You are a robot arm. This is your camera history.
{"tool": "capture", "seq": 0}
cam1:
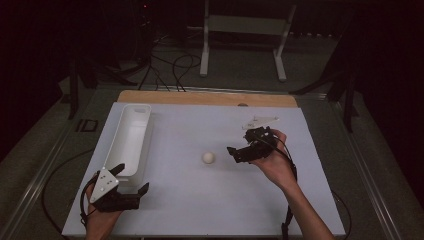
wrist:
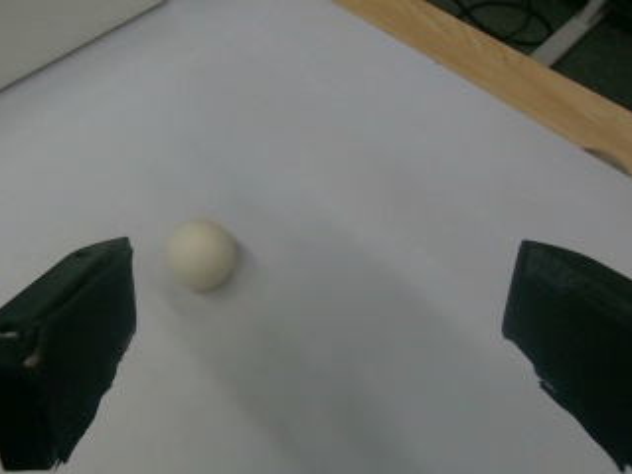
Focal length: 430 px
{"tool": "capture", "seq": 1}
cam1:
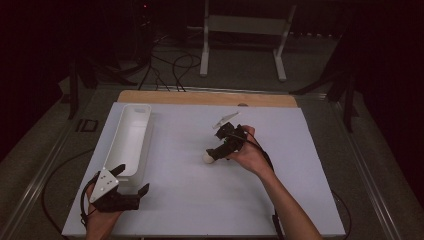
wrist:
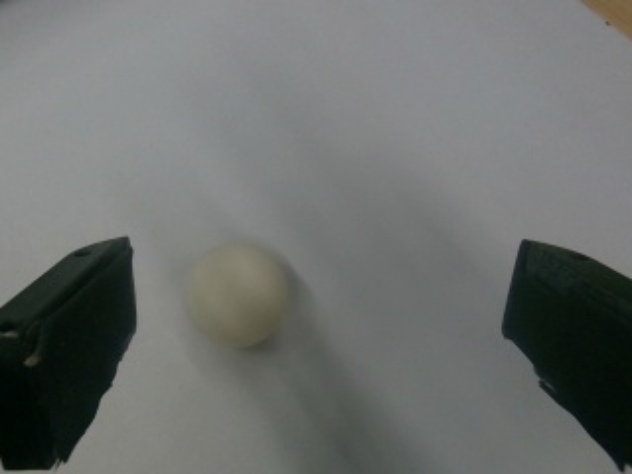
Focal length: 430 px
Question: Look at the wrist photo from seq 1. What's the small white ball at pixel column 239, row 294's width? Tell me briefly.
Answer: roughly 3.9 cm

